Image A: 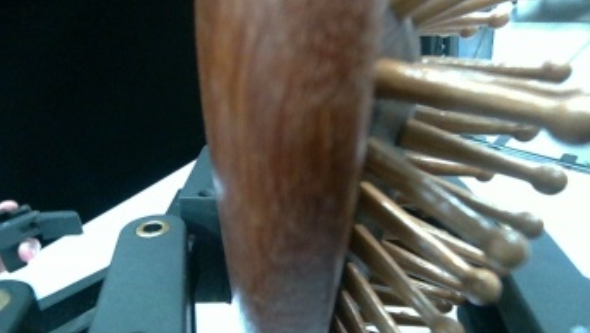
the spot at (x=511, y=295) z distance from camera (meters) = 0.06
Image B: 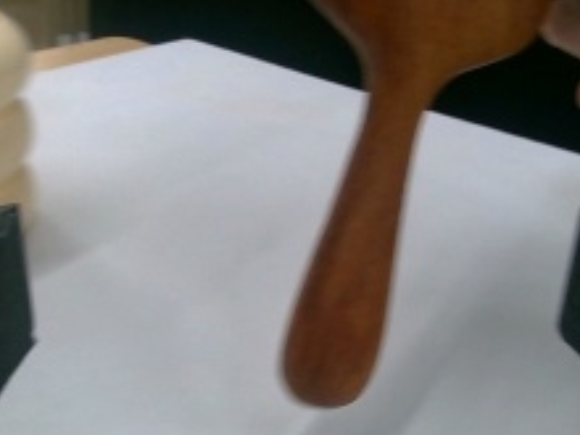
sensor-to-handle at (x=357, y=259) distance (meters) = 0.15
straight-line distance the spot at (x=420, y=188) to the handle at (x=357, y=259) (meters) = 0.26
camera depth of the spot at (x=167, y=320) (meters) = 0.24
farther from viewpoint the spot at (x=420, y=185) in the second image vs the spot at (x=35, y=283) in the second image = spot at (x=420, y=185) in the second image
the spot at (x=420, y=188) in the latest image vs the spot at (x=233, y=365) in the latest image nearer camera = spot at (x=233, y=365) in the latest image
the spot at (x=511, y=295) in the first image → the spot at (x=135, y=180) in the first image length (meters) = 1.30
